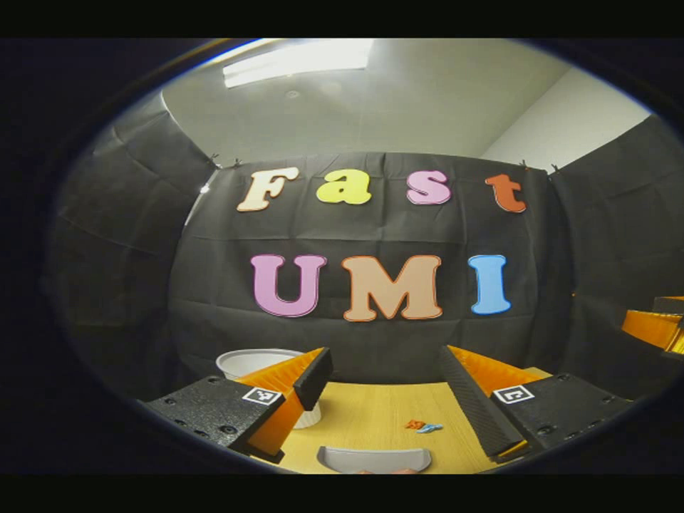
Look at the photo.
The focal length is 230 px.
the point at (269,380) distance to camera ... 96mm
depth margin the point at (497,378) over the point at (491,405) ... 21mm
the point at (467,404) distance from lens ... 73mm
range the point at (276,406) to the point at (497,378) ... 102mm
lens-to-point at (256,406) distance ... 66mm
the point at (256,406) → the point at (540,391) length ... 111mm
real distance the point at (491,405) to the point at (269,380) ... 102mm
